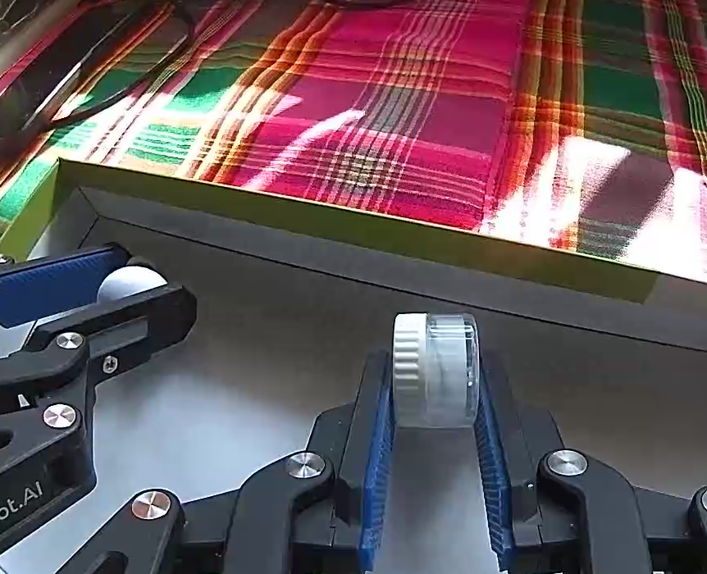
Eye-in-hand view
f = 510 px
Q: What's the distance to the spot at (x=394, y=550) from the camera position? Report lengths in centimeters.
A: Looking through the camera, the spot at (x=394, y=550) is about 11.6 cm away.
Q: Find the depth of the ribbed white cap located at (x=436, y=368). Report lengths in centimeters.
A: From the viewpoint of this photo, the ribbed white cap located at (x=436, y=368) is 10.3 cm away.
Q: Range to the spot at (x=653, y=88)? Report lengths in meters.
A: The spot at (x=653, y=88) has a depth from the camera of 0.188 m.
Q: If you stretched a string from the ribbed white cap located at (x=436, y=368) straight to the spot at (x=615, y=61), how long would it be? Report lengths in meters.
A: The ribbed white cap located at (x=436, y=368) and the spot at (x=615, y=61) sit about 0.192 m from each other.
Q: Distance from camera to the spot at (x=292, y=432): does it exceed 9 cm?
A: yes
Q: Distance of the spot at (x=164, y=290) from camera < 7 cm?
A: no
